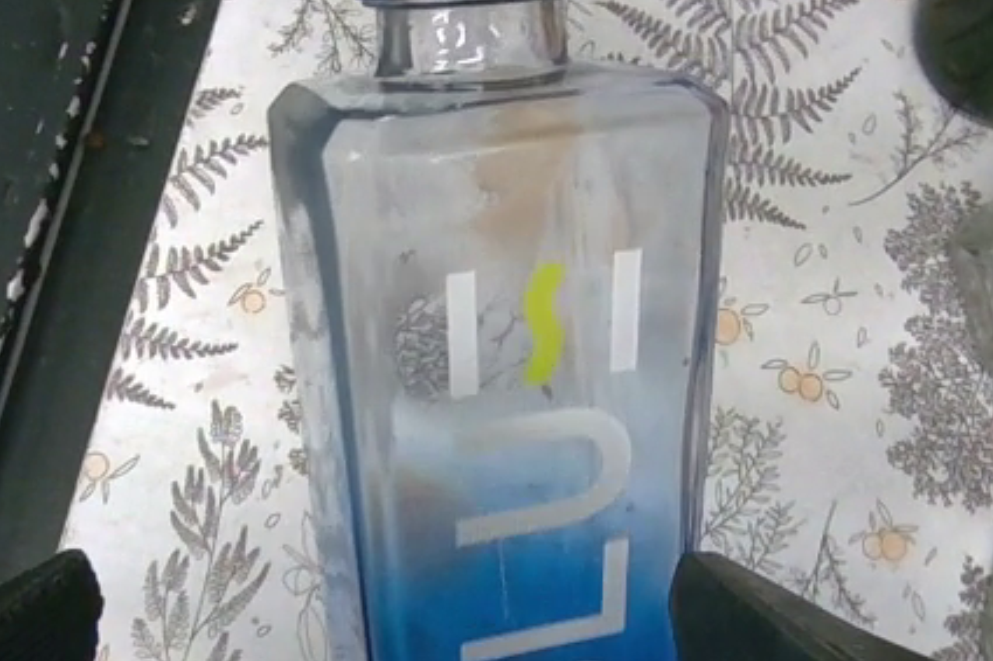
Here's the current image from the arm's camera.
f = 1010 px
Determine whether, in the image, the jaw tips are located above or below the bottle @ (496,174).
below
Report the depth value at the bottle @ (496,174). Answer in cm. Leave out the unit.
13.5
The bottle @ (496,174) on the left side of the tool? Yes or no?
no
